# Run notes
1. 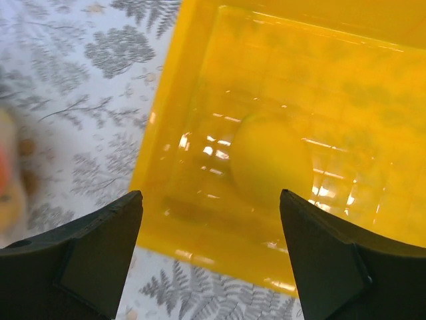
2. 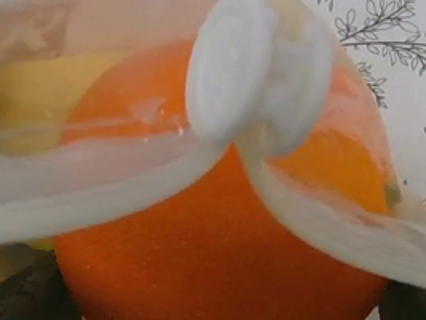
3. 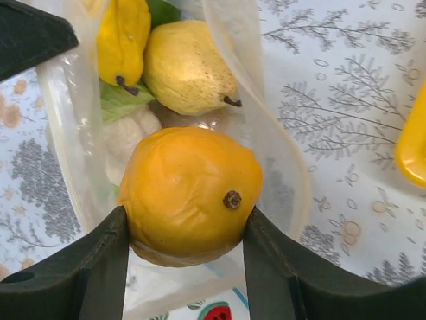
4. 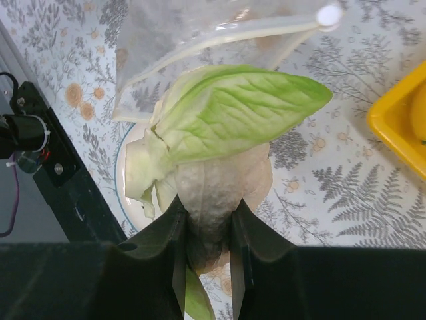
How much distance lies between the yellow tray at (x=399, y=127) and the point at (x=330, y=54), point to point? 0.113 meters
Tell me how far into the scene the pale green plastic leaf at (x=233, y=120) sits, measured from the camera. 0.106 meters
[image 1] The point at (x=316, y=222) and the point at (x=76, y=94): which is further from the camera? The point at (x=76, y=94)
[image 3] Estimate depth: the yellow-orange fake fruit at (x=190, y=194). 0.121 meters
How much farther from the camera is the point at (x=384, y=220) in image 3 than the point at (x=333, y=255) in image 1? 0.159 meters
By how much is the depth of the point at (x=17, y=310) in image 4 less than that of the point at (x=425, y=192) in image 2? 0.176 meters
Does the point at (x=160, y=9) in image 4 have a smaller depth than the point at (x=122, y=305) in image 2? No
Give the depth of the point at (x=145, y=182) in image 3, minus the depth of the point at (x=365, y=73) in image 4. -0.164 meters
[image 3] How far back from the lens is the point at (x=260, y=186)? 0.134 meters
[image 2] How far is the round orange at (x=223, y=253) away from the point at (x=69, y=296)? 0.038 meters
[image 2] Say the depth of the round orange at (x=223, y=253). 0.116 meters
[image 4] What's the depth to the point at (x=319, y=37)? 0.301 meters
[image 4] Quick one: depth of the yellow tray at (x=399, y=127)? 0.246 meters
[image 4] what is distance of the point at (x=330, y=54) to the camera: 0.299 meters
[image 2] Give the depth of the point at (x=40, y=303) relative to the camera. 0.115 meters
